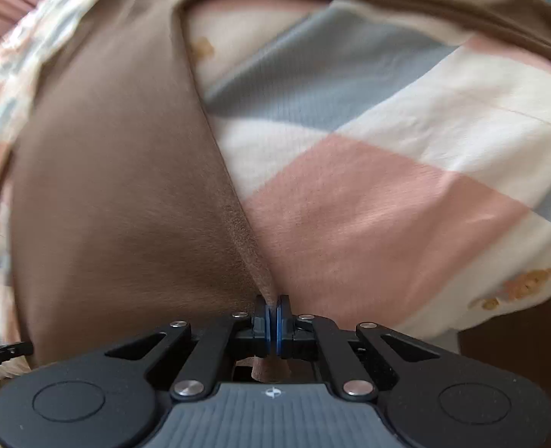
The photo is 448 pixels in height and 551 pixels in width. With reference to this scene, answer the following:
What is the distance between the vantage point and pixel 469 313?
0.134 m

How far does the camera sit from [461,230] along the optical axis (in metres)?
0.134

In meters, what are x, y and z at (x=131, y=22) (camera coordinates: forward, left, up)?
(0.252, 0.176, 0.252)

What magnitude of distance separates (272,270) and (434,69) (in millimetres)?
173

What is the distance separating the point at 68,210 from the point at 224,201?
17.3 cm

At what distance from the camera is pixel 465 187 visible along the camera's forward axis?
0.135m

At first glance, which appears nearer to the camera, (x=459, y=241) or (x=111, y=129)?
(x=459, y=241)

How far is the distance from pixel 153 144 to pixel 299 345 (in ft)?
0.572

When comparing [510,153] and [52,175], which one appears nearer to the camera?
[510,153]

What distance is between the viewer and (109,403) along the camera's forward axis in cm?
4.4

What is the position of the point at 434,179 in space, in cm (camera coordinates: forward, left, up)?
(14.1, -8.9, 2.6)

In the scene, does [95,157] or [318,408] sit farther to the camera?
[95,157]

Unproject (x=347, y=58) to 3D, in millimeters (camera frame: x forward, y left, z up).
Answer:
(171, -50, 116)

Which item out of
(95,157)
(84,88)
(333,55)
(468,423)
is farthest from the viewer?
(84,88)

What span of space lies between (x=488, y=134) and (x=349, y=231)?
11.0 cm

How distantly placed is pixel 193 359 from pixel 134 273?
0.138 metres

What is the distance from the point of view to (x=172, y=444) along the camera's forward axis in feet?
0.122

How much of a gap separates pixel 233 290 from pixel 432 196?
0.414 feet

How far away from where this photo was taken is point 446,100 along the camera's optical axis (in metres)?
0.146

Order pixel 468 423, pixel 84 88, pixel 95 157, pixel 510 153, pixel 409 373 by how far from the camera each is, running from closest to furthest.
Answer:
1. pixel 468 423
2. pixel 409 373
3. pixel 510 153
4. pixel 95 157
5. pixel 84 88

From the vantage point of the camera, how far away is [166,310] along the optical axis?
0.174 meters

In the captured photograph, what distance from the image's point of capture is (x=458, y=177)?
136mm

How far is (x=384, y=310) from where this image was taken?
0.146 metres
